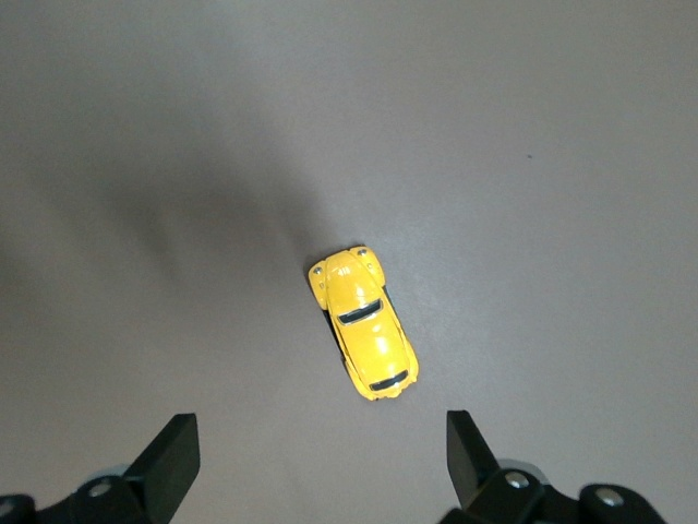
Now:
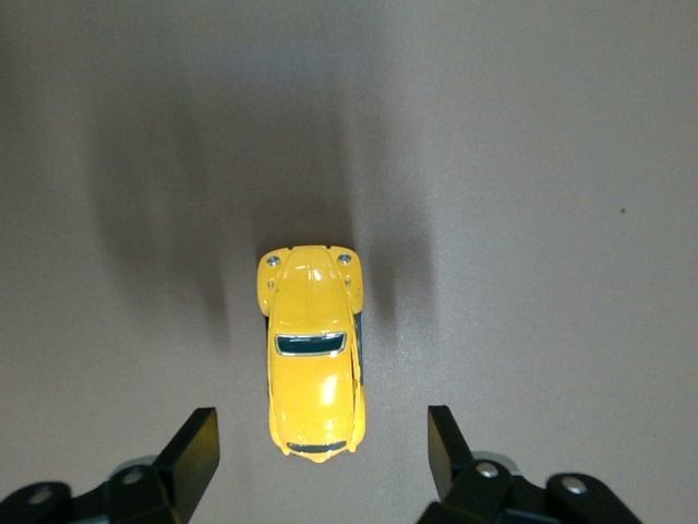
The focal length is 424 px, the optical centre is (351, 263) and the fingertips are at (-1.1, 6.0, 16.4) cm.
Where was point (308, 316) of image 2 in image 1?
[353, 296]
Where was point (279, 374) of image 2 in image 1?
[348, 339]
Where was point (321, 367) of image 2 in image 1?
[373, 325]
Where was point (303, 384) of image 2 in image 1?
[366, 340]
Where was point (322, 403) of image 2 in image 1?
[382, 349]
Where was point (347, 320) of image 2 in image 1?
[378, 291]
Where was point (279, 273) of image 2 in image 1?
[324, 276]
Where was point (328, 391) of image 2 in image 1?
[383, 339]
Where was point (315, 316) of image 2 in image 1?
[357, 295]
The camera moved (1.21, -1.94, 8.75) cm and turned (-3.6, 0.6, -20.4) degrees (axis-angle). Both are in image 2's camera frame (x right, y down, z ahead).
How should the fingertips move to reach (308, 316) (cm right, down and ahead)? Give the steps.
In image 1: (353, 296)
Lens distortion: small
Corrected for the turn = (353, 296) rotated by (3.6, -0.6, 20.4) degrees = (342, 268)
Disparity in y = 268 − 316 = -48 px
Pixels from centre = 268 − 263 = 5 px
Depth = (focal length × move down − pixels from centre × move ahead) / disparity = (424 × (-1.94) − 5 × 8.75) / (-48) = (-822.56 − 43.75) / (-48) = -866.31 / (-48) = 18.0 cm
Right of the camera = (x − centre x) × depth / focal length = (308 − 351) × 18.0 / 424 = -1.8 cm
Down from the camera = (y − centre y) × depth / focal length = (316 − 263) × 18.0 / 424 = 2.2 cm
Offset = (right, down, depth) − fingertips = (-1.8, 2.2, 18.0) − (-1.1, 6.0, 16.4) = (-0.7, -3.8, 1.6) cm
Would the fingertips close on that exact spot? no
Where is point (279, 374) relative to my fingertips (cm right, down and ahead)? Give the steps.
In image 1: (348, 339)
Lens distortion: small
Corrected for the turn = (348, 339) rotated by (3.6, -0.6, 20.4) degrees = (322, 306)
Disparity in y = 306 − 374 = -68 px
Pixels from centre = 306 − 263 = 43 px
Depth = (focal length × move down − pixels from centre × move ahead) / disparity = (424 × (-1.94) − 43 × 8.75) / (-68) = (-822.56 − 376.25) / (-68) = -1198.81 / (-68) = 17.6 cm
Right of the camera = (x − centre x) × depth / focal length = (279 − 351) × 17.6 / 424 = -3.0 cm
Down from the camera = (y − centre y) × depth / focal length = (374 − 263) × 17.6 / 424 = 4.6 cm
Offset = (right, down, depth) − fingertips = (-3.0, 4.6, 17.6) − (-1.1, 6.0, 16.4) = (-1.9, -1.4, 1.2) cm
Would the fingertips close on that exact spot? maybe
